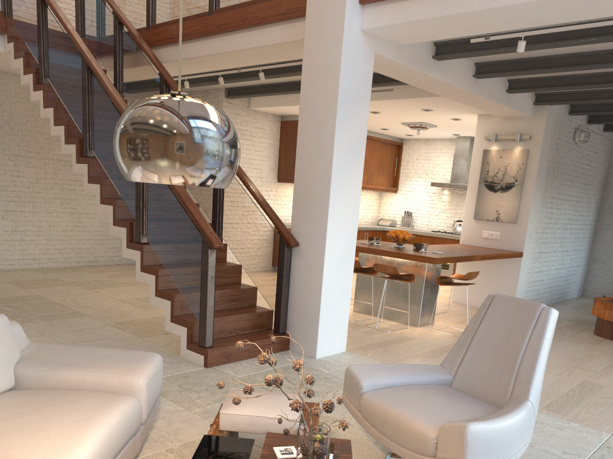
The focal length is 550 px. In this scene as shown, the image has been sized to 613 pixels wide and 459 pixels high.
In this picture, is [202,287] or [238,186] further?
[238,186]

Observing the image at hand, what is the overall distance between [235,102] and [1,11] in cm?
357

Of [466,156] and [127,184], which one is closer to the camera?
[127,184]

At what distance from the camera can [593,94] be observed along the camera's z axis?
7411 mm

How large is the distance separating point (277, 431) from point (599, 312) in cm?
581

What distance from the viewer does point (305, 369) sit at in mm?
4673

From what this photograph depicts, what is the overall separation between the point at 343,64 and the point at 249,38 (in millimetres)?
1466

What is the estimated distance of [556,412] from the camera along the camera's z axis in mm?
4095

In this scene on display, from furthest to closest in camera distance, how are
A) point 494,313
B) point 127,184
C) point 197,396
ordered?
1. point 127,184
2. point 197,396
3. point 494,313

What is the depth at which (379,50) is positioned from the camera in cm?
522

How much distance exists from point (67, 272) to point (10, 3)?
12.2 feet

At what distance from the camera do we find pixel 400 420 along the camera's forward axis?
273 centimetres

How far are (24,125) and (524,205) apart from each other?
292 inches

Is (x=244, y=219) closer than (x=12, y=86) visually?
Yes

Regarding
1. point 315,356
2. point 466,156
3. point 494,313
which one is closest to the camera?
point 494,313

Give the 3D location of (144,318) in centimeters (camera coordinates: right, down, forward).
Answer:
(-181, 99, 606)

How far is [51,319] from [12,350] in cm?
307

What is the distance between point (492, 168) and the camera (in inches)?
326

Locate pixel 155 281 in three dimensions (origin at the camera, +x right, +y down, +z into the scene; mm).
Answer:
(-1374, 473, 5000)

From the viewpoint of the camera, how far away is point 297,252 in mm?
5186

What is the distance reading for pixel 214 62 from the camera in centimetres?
670

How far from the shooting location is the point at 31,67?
6.74m

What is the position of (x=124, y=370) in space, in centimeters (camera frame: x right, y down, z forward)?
(-98, 76, 289)
